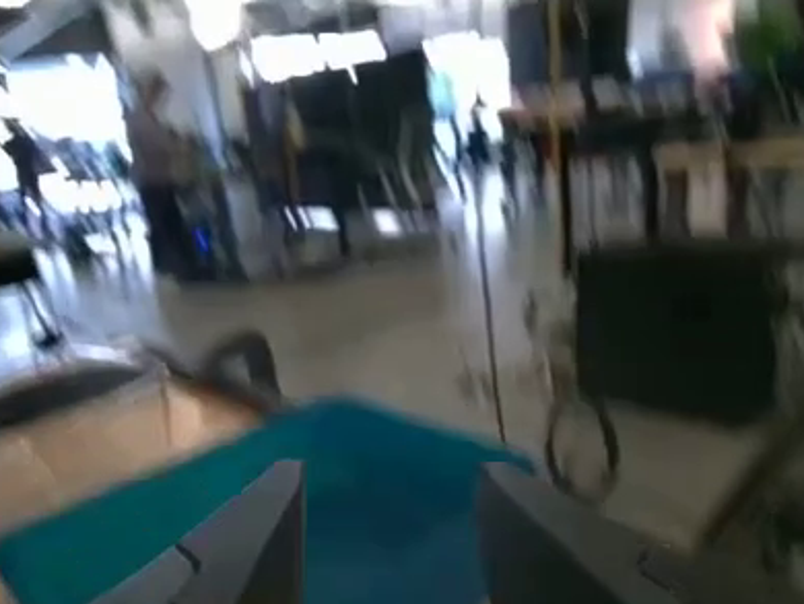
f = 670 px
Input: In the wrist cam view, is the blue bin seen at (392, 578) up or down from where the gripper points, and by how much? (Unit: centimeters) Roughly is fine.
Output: Down 14 cm.
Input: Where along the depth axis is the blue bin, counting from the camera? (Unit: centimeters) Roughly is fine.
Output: 31 cm.
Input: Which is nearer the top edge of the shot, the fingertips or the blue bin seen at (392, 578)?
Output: The fingertips.
